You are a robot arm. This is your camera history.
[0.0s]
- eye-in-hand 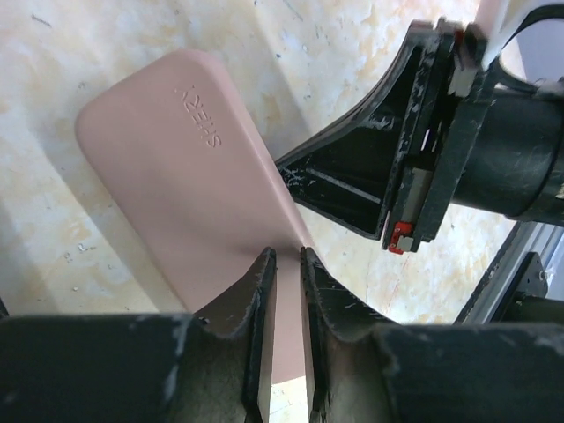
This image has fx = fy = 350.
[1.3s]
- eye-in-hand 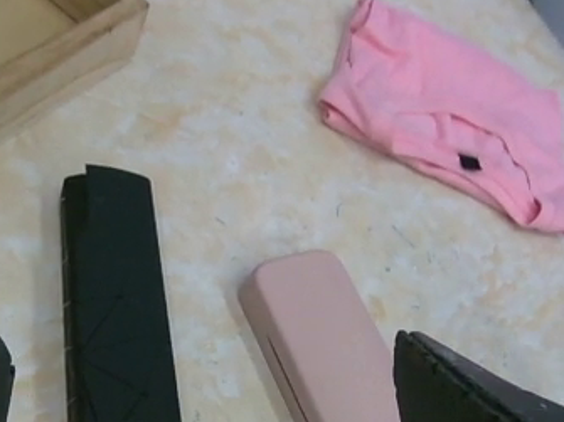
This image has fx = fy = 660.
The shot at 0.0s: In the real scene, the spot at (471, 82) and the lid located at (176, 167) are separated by 11.3 cm, point to point.
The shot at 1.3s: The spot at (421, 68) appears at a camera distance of 63.5 cm.
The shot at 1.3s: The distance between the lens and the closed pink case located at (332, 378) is 38.6 cm.
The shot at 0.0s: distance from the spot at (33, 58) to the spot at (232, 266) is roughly 13.0 cm
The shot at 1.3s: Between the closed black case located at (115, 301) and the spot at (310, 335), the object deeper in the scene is the spot at (310, 335).
